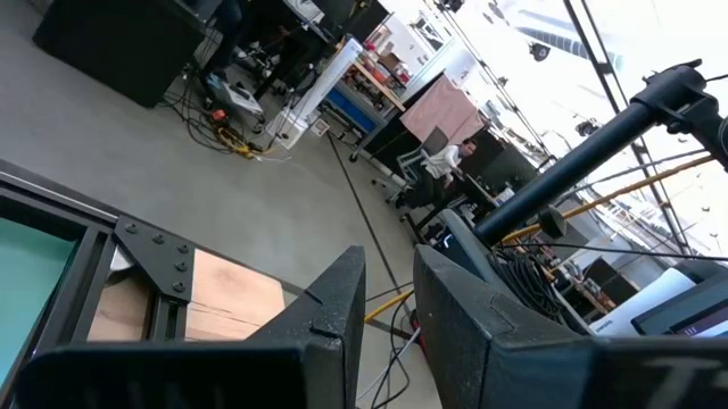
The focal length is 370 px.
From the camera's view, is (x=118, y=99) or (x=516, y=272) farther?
(x=118, y=99)

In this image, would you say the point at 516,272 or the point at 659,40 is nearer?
the point at 516,272

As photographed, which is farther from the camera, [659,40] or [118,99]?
[659,40]

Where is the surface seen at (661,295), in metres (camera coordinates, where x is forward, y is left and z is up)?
(0.640, -0.529, -0.161)

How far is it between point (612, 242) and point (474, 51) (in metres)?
2.68

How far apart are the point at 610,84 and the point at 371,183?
2.82 meters

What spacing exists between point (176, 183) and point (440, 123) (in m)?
3.99

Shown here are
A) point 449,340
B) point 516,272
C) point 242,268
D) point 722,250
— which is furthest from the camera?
point 722,250

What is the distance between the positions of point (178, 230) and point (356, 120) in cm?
325.1

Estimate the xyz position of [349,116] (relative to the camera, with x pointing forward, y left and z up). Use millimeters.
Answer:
(4468, 135, 1070)

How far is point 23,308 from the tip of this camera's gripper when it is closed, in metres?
0.21

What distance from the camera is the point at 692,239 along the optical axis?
343.6 centimetres

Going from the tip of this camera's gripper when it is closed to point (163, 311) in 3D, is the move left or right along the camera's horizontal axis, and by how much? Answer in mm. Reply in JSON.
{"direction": "left", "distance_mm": 141}

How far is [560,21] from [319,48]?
9.551 feet

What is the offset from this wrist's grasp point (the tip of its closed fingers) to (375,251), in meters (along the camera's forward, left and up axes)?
(2.918, -0.113, -0.369)

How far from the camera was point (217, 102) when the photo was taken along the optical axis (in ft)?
8.61

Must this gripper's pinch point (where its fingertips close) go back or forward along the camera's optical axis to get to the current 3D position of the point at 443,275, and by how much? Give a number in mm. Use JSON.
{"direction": "back", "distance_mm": 25}

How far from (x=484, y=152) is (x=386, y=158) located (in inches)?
65.85

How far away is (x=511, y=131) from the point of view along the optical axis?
4.72m

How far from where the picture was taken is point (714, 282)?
567 millimetres

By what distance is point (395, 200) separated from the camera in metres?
4.53

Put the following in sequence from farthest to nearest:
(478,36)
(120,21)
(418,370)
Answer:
(478,36), (418,370), (120,21)

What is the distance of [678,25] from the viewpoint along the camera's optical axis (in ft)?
10.86

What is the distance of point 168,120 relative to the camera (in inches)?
85.90

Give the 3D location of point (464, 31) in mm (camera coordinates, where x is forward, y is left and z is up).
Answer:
(4425, -1257, 2100)

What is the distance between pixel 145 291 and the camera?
0.821ft

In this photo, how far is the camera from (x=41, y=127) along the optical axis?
1.44 meters
